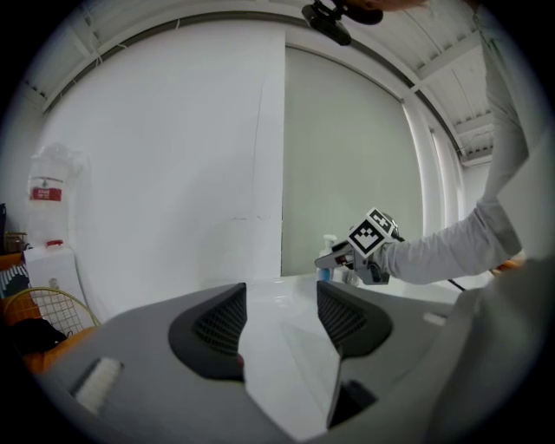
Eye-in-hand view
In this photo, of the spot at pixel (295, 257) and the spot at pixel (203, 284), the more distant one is the spot at pixel (295, 257).
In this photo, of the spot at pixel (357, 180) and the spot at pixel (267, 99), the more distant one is the spot at pixel (357, 180).
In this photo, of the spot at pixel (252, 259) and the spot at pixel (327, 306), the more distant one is the spot at pixel (252, 259).
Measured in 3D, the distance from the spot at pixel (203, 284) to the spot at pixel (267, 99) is 658 mm.
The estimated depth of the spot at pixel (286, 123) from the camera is 531 mm.
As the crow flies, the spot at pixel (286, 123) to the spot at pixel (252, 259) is 603 mm.
